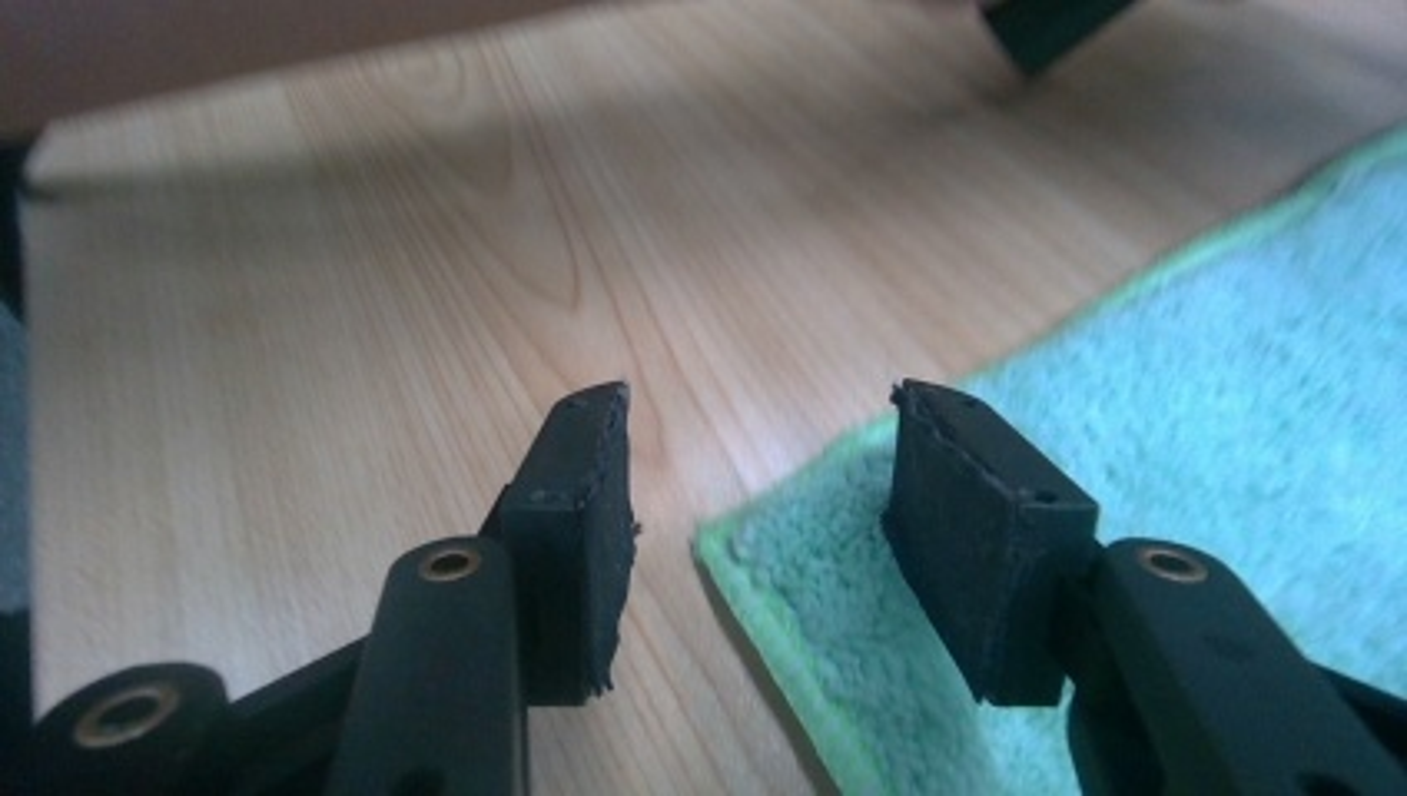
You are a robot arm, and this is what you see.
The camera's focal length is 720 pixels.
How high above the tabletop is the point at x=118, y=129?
0 mm
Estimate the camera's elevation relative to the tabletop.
110 mm
